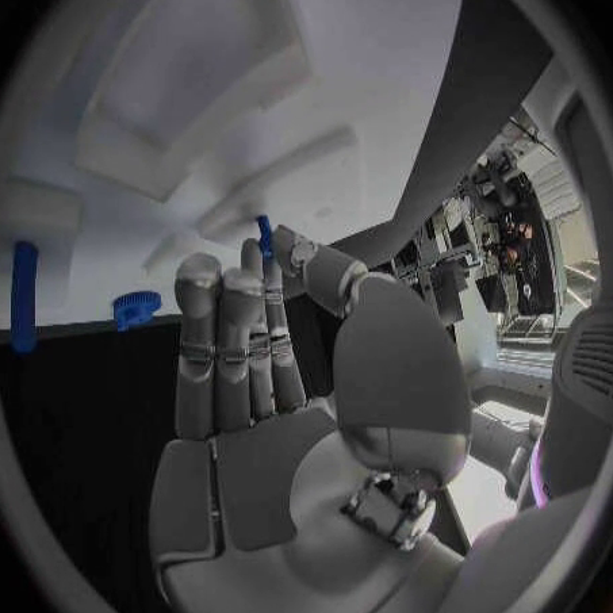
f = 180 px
Operator: Distance from camera to the spot at pixel <412, 118>: does it exceed 5 centimetres?
1: No
2: Yes
Robot: 2
Operator: Which is closer to where the photo was taken from, the spot at pixel <260, 205> or the spot at pixel <241, 414>?
1: the spot at pixel <260, 205>
2: the spot at pixel <241, 414>
Robot: 2
Operator: Which is more close to camera, the spot at pixel <164, 213> or the spot at pixel <447, 267>?
1: the spot at pixel <164, 213>
2: the spot at pixel <447, 267>
Robot: 1
Operator: distance camera the spot at pixel <149, 222>
1: 8.1 centimetres
2: 15.5 centimetres
3: 29.7 centimetres
Robot: 1
Operator: What's the spatial distance between the spot at pixel <164, 213> and the spot at pixel <241, 414>?
1: 1.5 centimetres
2: 10.0 centimetres
3: 2.8 centimetres
4: 5.3 centimetres
Robot: 2
